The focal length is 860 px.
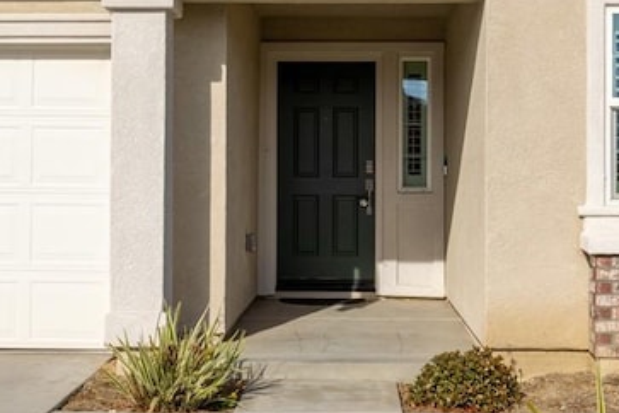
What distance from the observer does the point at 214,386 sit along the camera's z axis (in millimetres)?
5775

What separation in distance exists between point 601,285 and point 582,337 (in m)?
0.49

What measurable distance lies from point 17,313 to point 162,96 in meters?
2.26

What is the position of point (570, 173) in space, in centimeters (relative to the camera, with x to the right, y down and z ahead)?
(207, -26, 677)

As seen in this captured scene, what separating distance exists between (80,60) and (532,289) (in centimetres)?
419

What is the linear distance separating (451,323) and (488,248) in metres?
1.71

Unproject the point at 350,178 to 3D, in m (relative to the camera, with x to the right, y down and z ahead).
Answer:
(0.47, -0.32, 9.89)

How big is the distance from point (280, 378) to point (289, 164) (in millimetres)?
3782

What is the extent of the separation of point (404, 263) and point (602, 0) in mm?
4042

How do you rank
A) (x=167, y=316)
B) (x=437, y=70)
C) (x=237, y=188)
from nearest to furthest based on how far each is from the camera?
(x=167, y=316)
(x=237, y=188)
(x=437, y=70)

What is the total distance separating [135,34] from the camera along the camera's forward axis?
22.6 feet

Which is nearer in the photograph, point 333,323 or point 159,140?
point 159,140

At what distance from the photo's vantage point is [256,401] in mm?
5993

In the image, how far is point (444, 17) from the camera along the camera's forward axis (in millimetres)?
9426

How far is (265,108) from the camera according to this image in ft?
31.9

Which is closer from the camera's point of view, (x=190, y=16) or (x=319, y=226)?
(x=190, y=16)

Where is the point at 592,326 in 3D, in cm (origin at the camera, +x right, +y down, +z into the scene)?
(218, 93, 661)

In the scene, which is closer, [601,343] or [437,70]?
[601,343]

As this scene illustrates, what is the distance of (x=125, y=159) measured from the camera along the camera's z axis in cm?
686

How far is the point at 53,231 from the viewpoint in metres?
7.34

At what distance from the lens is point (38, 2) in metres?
7.21

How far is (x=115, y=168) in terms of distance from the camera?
271 inches

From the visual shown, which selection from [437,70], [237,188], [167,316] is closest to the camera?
[167,316]
